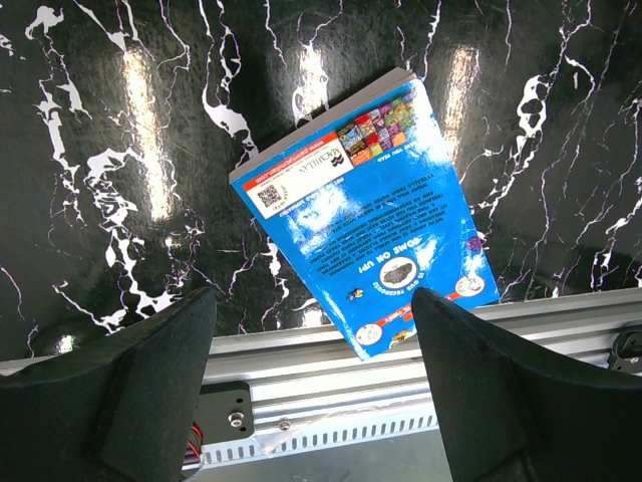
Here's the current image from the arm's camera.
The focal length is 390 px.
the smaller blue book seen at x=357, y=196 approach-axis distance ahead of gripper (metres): 0.113
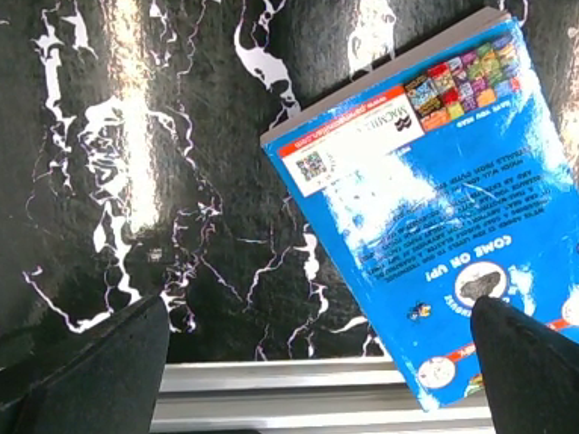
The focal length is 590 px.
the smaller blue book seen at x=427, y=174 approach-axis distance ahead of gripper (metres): 0.133
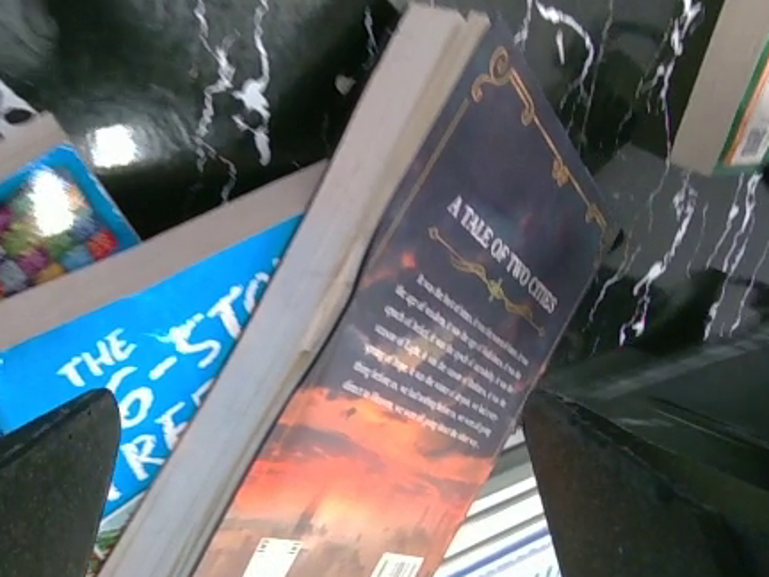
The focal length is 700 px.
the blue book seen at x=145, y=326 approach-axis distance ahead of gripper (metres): 0.030
